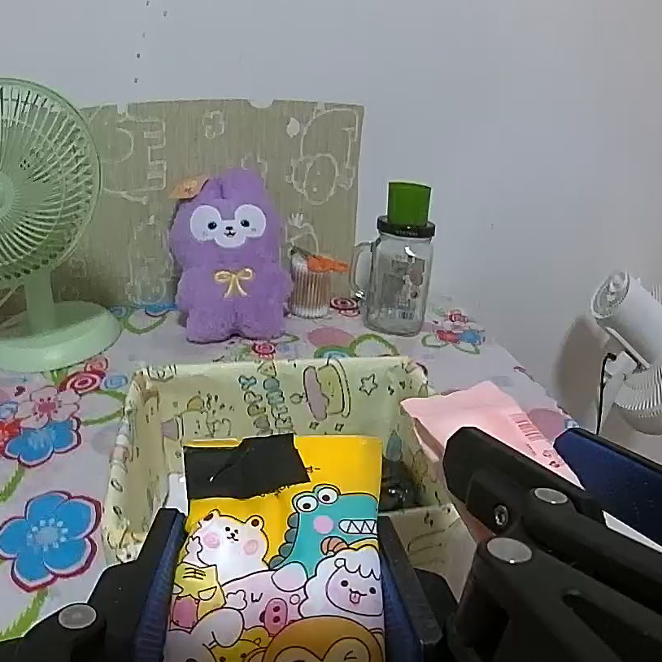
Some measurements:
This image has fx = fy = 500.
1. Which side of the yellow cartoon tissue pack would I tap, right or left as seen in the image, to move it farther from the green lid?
Right.
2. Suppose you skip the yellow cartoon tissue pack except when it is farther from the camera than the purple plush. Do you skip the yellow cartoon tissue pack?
Yes.
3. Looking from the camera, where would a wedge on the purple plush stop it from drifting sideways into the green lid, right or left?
Right.
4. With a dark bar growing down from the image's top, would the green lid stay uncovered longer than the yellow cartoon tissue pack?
No.
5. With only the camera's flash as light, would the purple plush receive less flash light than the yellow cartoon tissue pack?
Yes.
